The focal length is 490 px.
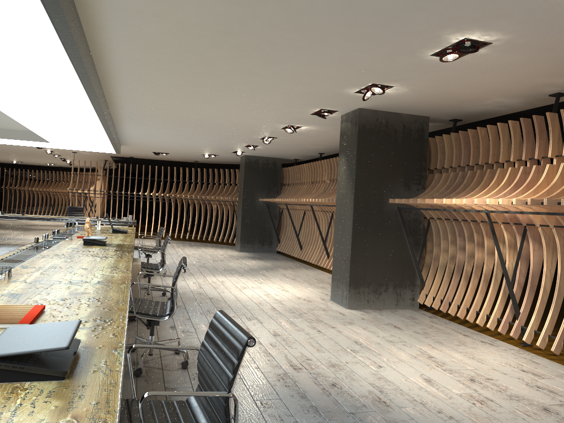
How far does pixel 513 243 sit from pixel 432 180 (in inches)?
71.9

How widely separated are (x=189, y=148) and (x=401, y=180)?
7.54 metres

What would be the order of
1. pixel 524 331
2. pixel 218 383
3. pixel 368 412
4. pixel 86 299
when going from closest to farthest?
pixel 218 383, pixel 86 299, pixel 368 412, pixel 524 331

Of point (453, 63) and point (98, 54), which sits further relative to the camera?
point (98, 54)

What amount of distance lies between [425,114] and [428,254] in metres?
2.06

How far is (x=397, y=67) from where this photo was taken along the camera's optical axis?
4.78 metres

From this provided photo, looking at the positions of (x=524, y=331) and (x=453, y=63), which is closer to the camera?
(x=453, y=63)

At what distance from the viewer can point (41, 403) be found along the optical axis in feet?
4.51

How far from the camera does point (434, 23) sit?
3.65m

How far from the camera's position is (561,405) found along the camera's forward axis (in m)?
3.63

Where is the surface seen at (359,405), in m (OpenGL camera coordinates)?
(0.54, -1.41, -3.39)

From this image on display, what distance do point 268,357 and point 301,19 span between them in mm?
2861

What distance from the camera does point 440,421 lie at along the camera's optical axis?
321 cm

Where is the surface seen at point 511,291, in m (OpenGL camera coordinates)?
(2.48, -0.95, -5.26)

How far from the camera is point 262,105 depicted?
274 inches

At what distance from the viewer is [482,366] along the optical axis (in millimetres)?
4457

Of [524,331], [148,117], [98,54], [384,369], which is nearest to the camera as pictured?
[384,369]

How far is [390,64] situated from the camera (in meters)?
4.70

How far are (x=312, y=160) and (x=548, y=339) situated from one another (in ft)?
34.9

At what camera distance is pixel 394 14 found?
3.51 metres

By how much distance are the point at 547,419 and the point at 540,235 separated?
2.51 metres

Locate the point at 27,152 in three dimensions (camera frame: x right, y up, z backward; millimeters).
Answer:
(-9101, 1819, -17486)
